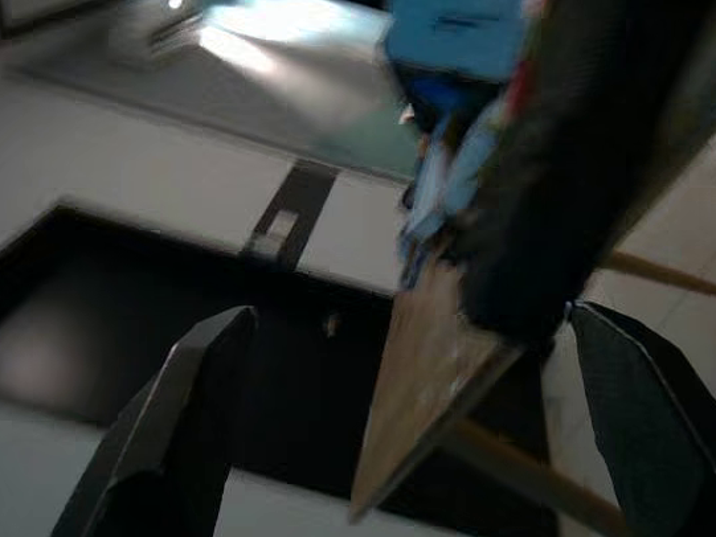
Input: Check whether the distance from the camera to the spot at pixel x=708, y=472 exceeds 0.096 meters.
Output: nope
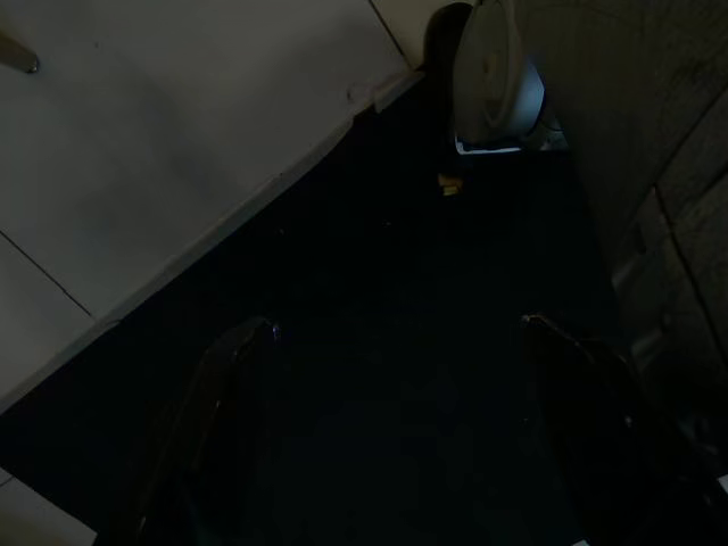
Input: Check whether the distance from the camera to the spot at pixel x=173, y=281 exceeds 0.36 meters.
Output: yep
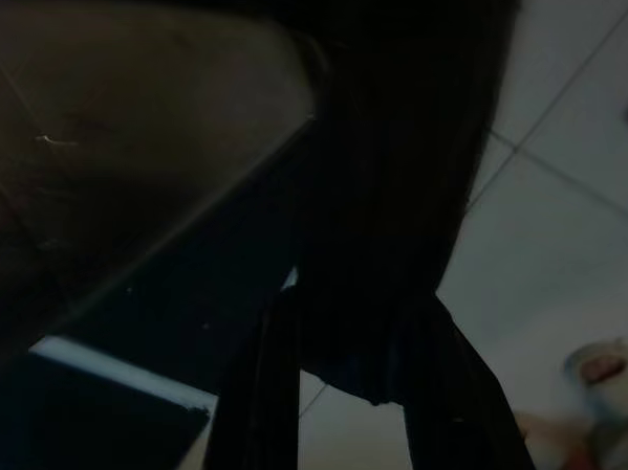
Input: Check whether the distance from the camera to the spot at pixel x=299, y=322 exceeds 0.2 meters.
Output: nope
